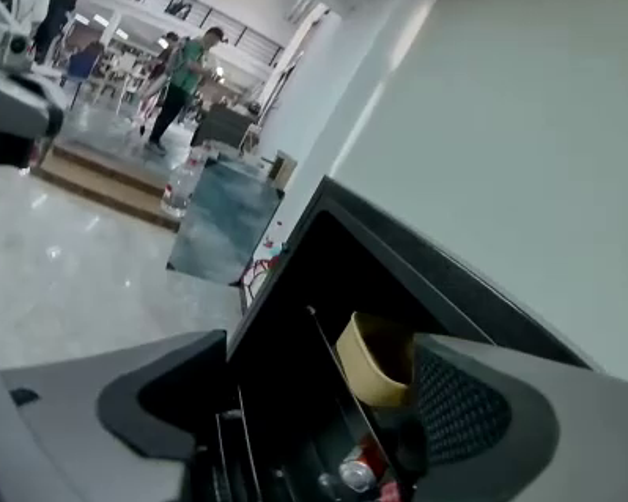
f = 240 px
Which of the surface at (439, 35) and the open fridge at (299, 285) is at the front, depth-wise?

The open fridge at (299, 285).

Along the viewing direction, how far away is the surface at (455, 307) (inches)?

Approximately 4.9 in.

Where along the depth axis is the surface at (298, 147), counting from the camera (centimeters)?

Approximately 159.2 cm.

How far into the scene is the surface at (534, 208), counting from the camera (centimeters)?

Approximately 52.5 cm.

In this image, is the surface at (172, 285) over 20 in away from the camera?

Yes.

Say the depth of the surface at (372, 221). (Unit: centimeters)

Approximately 20.7 cm.

